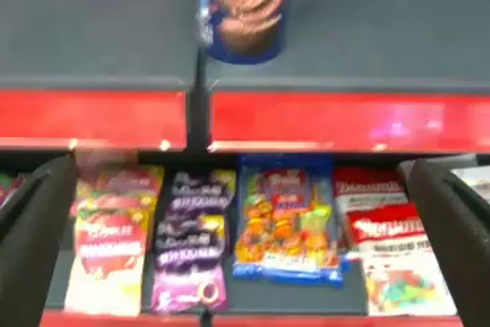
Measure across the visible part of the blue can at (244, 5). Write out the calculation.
True size ≈ 5.8 cm
Edges: (198, 5), (286, 5)
Size in pixels = 286 - 198 = 88 px
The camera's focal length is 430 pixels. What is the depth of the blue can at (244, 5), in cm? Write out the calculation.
Depth = focal length * true size / size in pixels = 430 * 5.8 / 88 = 28.3 cm
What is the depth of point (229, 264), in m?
0.655
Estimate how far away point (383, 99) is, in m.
0.290
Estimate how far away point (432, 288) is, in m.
0.628
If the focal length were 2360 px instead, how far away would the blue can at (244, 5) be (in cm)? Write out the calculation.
Depth = focal length * true size / size in pixels = 2360 * 5.8 / 88 = 155.5 cm
